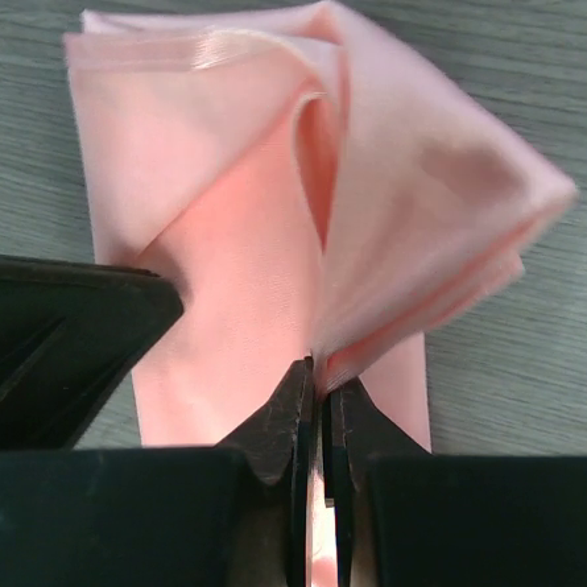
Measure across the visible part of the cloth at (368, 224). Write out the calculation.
Real span: about 13.9 cm
Edges: (93, 237), (557, 216)
Apparent span = sqrt((557 - 93)^2 + (237 - 216)^2) = 464 px
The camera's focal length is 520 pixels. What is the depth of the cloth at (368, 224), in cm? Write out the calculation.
Depth = focal length * real span / apparent span = 520 * 13.9 / 464 = 15.6 cm
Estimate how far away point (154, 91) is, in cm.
14.6
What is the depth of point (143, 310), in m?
0.154
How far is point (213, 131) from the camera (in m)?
0.147
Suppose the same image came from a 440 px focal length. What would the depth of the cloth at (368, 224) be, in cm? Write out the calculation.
Depth = focal length * real span / apparent span = 440 * 13.9 / 464 = 13.2 cm
